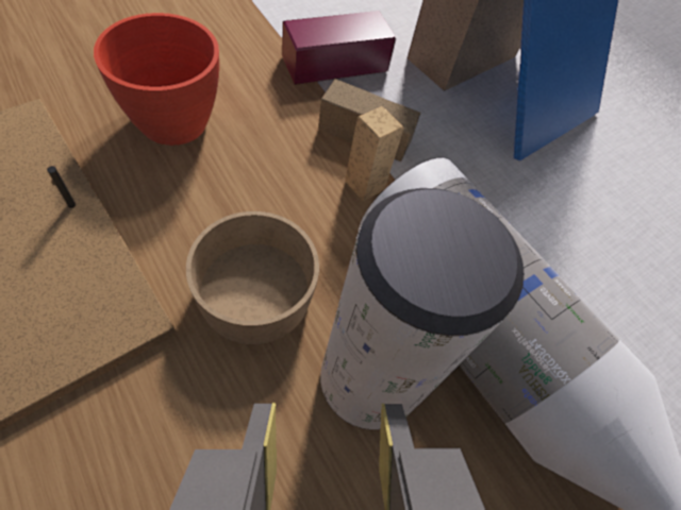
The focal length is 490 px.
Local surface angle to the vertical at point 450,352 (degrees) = 0
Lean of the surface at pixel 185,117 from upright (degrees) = 12
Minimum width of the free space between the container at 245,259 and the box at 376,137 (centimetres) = 6
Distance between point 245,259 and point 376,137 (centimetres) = 10
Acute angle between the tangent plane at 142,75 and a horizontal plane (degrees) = 74
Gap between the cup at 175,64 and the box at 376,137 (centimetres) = 9
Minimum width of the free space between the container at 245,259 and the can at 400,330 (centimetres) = 2
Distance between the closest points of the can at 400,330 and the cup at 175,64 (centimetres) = 16
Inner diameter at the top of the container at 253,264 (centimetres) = 6
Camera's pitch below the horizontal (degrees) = 58
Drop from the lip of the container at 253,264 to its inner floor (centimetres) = 3
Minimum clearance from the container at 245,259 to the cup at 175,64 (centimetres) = 8
